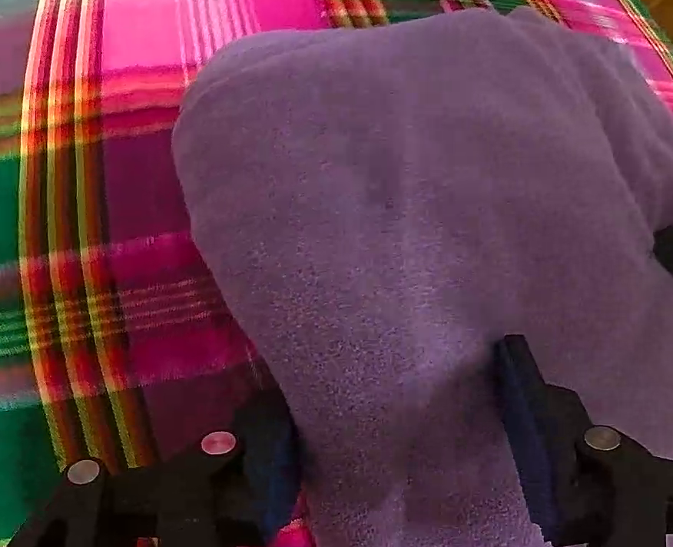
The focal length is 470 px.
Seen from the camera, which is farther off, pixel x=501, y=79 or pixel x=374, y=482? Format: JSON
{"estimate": "pixel x=501, y=79"}
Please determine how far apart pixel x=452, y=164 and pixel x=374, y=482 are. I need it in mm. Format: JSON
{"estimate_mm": 80}
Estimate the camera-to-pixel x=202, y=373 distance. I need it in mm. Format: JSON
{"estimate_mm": 126}
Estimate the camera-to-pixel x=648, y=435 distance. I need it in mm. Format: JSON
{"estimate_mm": 124}
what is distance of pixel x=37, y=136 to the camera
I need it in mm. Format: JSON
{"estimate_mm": 131}
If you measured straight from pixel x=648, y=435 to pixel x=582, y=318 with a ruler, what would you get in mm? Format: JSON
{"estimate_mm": 51}
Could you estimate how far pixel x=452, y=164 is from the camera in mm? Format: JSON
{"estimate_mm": 118}
